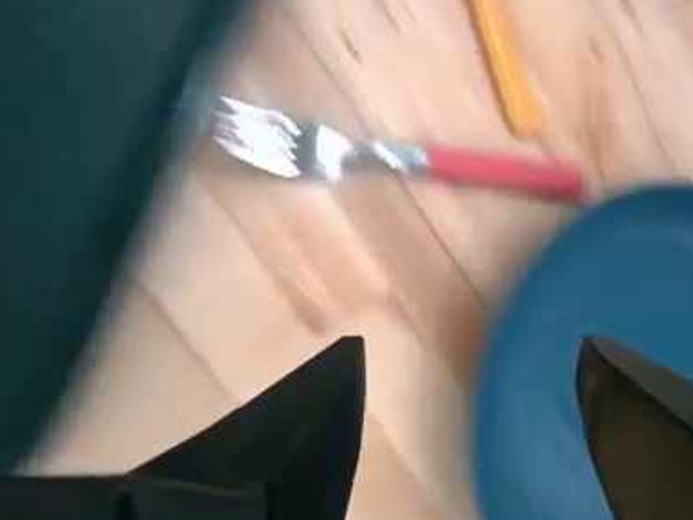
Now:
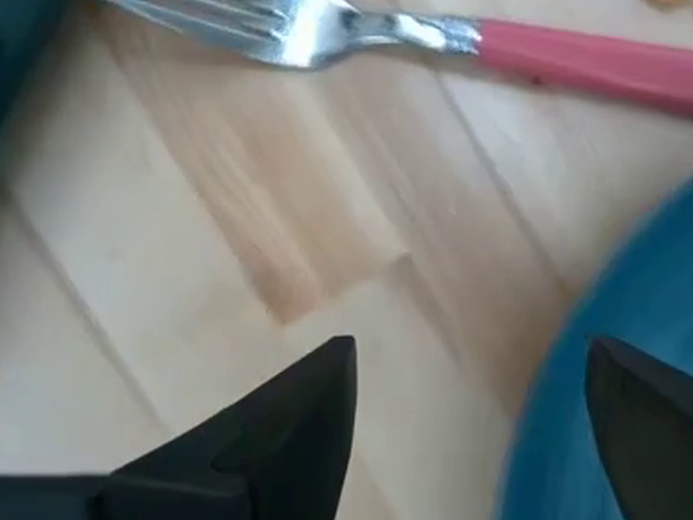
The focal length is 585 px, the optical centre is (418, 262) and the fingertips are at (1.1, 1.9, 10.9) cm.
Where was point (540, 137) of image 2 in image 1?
[463, 215]
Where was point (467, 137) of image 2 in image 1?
[421, 218]
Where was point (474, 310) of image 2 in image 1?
[434, 320]
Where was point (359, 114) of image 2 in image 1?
[358, 207]
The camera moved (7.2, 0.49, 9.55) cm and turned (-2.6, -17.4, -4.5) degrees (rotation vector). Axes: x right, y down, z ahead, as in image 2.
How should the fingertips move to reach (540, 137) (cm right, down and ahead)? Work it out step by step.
Match in image 1: (463, 215)
Lens distortion: small
Without the rotation = (463, 215) rotated by (2.6, 17.4, 4.5) degrees = (658, 195)
Shift in x = 658 - 540 = 118 px
Pixels from centre = 658 - 418 = 240 px
Depth = (focal length * move right - pixels from centre * move ahead) / shift = (585 * 7.2 - 240 * 9.55) / 118 = (4212 - 2292) / 118 = 1920 / 118 = 16.3 cm
Right of the camera = (x - centre x) * depth / focal length = (540 - 418) * 16.3 / 585 = 3.4 cm
Down from the camera = (y - centre y) * depth / focal length = (137 - 262) * 16.3 / 585 = -3.5 cm
Offset = (right, down, depth) - fingertips = (3.4, -3.5, 16.3) - (1.1, 1.9, 10.9) = (2.3, -5.4, 5.4) cm
Is that point where the fingertips would close? no
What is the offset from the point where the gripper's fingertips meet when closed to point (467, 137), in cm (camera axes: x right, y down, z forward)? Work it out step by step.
Match in image 1: (421, 218)
Lens distortion: small
Without the rotation = (421, 218) rotated by (2.6, 17.4, 4.5) degrees = (610, 196)
Shift in x = 610 - 467 = 143 px
Pixels from centre = 610 - 418 = 192 px
Depth = (focal length * move right - pixels from centre * move ahead) / shift = (585 * 7.2 - 192 * 9.55) / 143 = (4212 - 1833.6) / 143 = 2378.4 / 143 = 16.6 cm
Right of the camera = (x - centre x) * depth / focal length = (467 - 418) * 16.6 / 585 = 1.4 cm
Down from the camera = (y - centre y) * depth / focal length = (137 - 262) * 16.6 / 585 = -3.5 cm
Offset = (right, down, depth) - fingertips = (1.4, -3.5, 16.6) - (1.1, 1.9, 10.9) = (0.3, -5.4, 5.7) cm
Is that point where the fingertips would close? no
